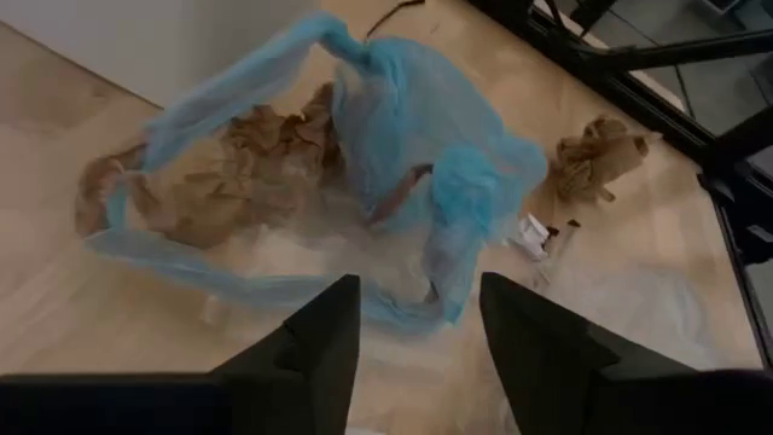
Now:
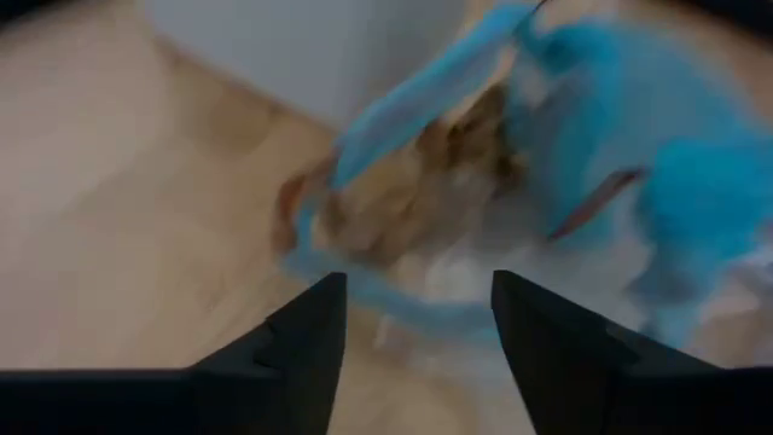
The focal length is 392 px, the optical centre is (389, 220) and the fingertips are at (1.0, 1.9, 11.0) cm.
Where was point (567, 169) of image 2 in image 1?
[373, 164]
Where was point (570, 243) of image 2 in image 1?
[383, 226]
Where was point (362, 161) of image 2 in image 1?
[170, 148]
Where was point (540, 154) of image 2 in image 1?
[354, 149]
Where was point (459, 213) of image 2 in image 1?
[289, 198]
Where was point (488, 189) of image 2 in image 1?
[315, 178]
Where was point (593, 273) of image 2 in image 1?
[401, 252]
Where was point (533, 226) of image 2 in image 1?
[354, 211]
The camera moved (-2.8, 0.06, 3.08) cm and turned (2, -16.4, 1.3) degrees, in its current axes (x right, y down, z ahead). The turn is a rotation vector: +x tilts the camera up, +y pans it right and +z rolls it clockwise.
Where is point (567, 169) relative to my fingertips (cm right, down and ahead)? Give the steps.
Same point in image 1: (373, 164)
Lens distortion: small
Corrected for the turn = (373, 164) rotated by (-2, 16.4, -1.3) degrees = (486, 176)
Disparity in x = 486 - 567 = -81 px
Pixels from centre = 486 - 389 = 97 px
Depth = (focal length * move right - pixels from centre * move ahead) / disparity = (392 * (-2.8) - 97 * 3.08) / (-81) = (-1097.6 - 298.76) / (-81) = -1396.36 / (-81) = 17.2 cm
Right of the camera = (x - centre x) * depth / focal length = (567 - 389) * 17.2 / 392 = 7.8 cm
Down from the camera = (y - centre y) * depth / focal length = (169 - 220) * 17.2 / 392 = -2.2 cm
From the fingertips = (right, down, depth) - fingertips = (7.8, -2.2, 17.2) - (1.0, 1.9, 11.0) = (6.8, -4.1, 6.2) cm
Between the fingers? no
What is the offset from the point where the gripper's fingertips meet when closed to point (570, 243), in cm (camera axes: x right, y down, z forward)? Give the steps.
Same point in image 1: (383, 226)
Lens distortion: small
Corrected for the turn = (383, 226) rotated by (-2, 16.4, -1.3) degrees = (498, 239)
Disparity in x = 498 - 570 = -72 px
Pixels from centre = 498 - 389 = 109 px
Depth = (focal length * move right - pixels from centre * move ahead) / disparity = (392 * (-2.8) - 109 * 3.08) / (-72) = (-1097.6 - 335.72) / (-72) = -1433.32 / (-72) = 19.9 cm
Right of the camera = (x - centre x) * depth / focal length = (570 - 389) * 19.9 / 392 = 9.2 cm
Down from the camera = (y - centre y) * depth / focal length = (243 - 220) * 19.9 / 392 = 1.2 cm
From the fingertips = (right, down, depth) - fingertips = (9.2, 1.2, 19.9) - (1.0, 1.9, 11.0) = (8.2, -0.7, 8.9) cm
Between the fingers? no
